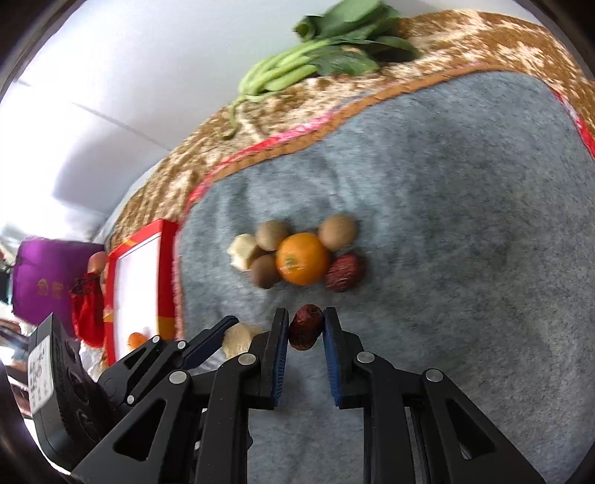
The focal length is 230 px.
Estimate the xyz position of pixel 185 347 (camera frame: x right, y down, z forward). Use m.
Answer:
(-0.083, 0.065, 0.136)

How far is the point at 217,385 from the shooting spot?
0.062 meters

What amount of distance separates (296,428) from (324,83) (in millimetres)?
298

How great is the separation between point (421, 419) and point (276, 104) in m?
0.263

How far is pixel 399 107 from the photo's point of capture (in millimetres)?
117

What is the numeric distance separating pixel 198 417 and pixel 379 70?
0.265m

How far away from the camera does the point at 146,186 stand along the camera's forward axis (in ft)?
1.087

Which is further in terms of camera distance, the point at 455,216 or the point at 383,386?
the point at 455,216

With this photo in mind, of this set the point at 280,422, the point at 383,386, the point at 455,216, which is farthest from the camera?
the point at 280,422

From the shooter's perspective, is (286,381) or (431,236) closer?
(431,236)

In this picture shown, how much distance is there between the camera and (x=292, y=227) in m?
0.162

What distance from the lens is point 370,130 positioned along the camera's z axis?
0.415ft

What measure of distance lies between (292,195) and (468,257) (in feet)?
0.404

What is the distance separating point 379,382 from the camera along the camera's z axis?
0.208 ft

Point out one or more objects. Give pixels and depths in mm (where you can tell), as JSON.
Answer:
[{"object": "purple bag", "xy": [48, 279]}, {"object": "red net bag", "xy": [87, 309]}, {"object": "dark red date", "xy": [306, 327], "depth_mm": 107}]

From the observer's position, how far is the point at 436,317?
0.105 meters

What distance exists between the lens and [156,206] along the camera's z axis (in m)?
0.286

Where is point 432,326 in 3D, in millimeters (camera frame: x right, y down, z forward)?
(70, 38, 105)
